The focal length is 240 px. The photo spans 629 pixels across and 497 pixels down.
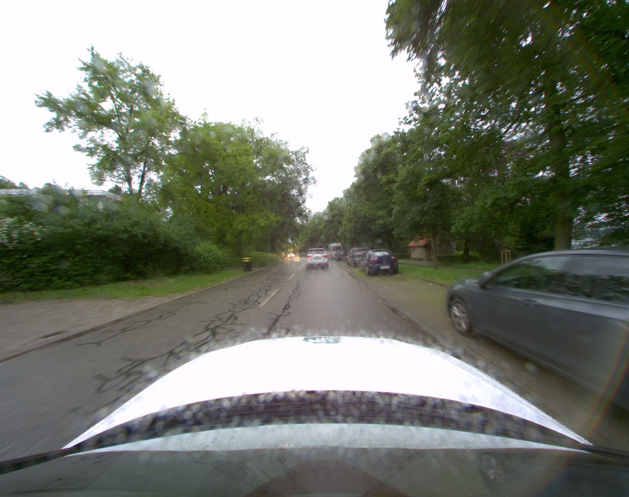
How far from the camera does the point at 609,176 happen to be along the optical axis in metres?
10.1

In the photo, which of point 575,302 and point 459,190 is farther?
point 459,190

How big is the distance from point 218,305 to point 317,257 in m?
11.5

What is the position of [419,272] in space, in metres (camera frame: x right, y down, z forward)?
(4.95, 1.22, 11.56)

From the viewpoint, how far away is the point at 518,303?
106 inches

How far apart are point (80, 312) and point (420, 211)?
1730cm

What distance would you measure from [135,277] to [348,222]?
25960 mm

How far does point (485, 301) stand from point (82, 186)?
14.1 m

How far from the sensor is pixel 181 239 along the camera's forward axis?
12.9 metres

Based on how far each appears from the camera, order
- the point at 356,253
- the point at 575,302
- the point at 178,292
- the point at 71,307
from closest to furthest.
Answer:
the point at 575,302, the point at 71,307, the point at 178,292, the point at 356,253

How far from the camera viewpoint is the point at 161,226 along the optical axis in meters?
12.3

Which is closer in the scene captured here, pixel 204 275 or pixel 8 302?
pixel 8 302

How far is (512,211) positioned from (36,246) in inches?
900

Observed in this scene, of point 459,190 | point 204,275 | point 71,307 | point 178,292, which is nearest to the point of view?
point 71,307

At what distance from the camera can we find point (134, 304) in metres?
7.30

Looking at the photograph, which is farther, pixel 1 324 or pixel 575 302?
pixel 1 324

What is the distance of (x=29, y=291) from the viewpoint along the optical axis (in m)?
8.28

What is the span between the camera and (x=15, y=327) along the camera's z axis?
5.13m

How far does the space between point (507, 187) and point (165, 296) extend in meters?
14.4

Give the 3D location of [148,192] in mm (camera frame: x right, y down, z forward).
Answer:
(-11848, -3751, 16343)

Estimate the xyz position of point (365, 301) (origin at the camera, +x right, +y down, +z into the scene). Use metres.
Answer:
(1.34, 1.54, 6.77)

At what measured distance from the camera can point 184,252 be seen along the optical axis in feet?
43.7

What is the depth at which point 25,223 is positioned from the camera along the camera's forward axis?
8.57m
